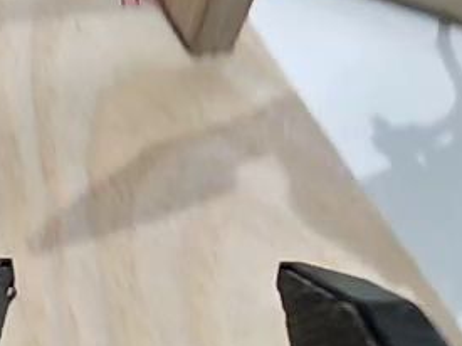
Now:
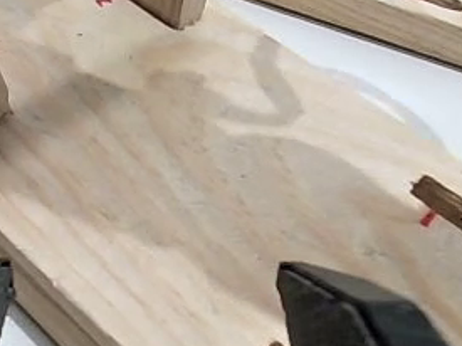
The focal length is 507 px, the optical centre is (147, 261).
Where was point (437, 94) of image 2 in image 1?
[362, 26]
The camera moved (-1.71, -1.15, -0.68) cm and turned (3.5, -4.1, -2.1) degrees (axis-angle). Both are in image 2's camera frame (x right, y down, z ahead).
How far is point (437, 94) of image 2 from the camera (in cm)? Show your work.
Same point in image 1: (362, 26)
Lens distortion: small
Corrected for the turn = (362, 26) rotated by (-3.5, 4.1, 2.1) degrees = (408, 64)
Disparity in y = 64 - 94 = -30 px
Pixels from centre = 64 - 261 = -197 px
Depth = (focal length · move down - pixels from centre · move ahead) / disparity = (507 · (-1.15) - (-197) · (-0.68)) / (-30) = (-583.05 - 133.96) / (-30) = -717.01 / (-30) = 23.9 cm
